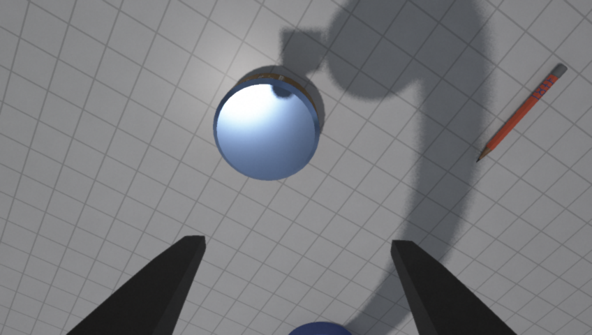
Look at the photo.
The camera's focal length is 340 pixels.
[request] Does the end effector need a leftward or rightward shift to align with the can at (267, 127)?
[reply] left
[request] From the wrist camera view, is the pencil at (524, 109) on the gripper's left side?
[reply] no
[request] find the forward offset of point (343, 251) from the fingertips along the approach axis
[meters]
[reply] roughly 0.184 m
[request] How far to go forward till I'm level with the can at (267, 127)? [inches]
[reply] roughly 5.8 in
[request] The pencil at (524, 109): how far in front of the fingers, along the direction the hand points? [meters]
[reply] roughly 0.175 m
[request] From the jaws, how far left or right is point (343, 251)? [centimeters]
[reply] right 4.6 cm
